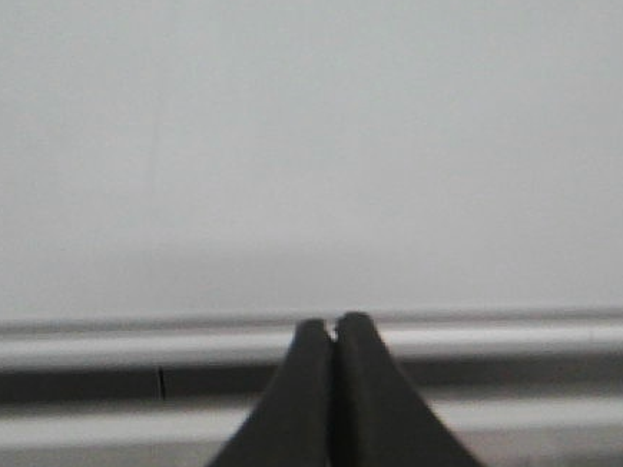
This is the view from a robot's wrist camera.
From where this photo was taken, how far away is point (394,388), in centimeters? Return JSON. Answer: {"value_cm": 9.0}
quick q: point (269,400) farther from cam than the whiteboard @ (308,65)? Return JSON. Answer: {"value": false}
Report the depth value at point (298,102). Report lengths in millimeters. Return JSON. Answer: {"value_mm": 226}
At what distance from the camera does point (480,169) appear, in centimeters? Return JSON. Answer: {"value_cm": 24.2}
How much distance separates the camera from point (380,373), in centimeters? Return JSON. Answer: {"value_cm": 9.4}
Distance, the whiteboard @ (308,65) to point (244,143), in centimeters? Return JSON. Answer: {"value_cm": 3.5}
